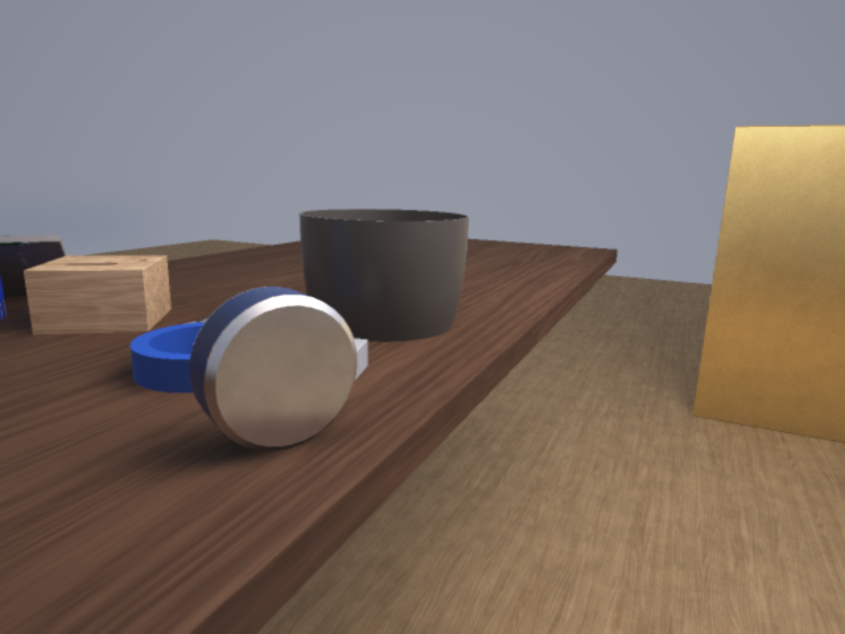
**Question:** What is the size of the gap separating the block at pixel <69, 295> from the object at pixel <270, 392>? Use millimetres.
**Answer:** Approx. 255 millimeters

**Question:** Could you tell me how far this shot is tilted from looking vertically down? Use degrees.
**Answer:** Approx. 76 deg

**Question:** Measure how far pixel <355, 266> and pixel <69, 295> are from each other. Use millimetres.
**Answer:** Approx. 258 millimeters

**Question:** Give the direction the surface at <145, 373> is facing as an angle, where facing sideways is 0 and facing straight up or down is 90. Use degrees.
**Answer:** Approx. 0 deg

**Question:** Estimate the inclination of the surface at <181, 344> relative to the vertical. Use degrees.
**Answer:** Approx. 0 deg

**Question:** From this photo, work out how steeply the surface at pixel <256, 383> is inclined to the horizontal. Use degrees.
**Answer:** Approx. 90 deg

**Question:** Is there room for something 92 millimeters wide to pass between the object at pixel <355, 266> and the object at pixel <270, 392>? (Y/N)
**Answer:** Y

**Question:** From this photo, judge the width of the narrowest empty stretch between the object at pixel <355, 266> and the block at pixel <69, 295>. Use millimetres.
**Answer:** Approx. 141 millimeters

